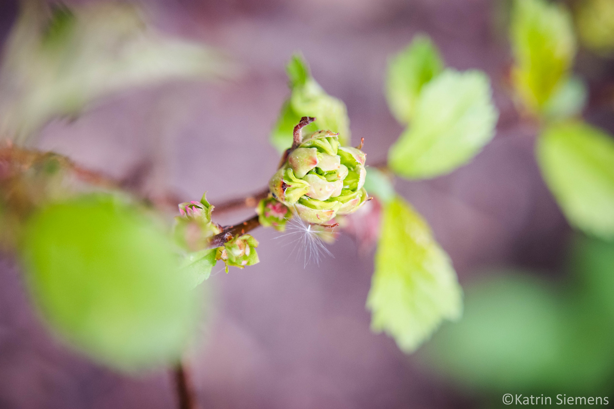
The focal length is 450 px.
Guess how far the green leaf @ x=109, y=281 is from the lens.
roughly 0.055 m

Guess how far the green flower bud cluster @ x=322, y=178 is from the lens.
roughly 0.080 m

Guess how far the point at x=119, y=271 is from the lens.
roughly 0.056 m

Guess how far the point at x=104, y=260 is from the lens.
roughly 0.057 m

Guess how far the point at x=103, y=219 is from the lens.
roughly 0.060 m

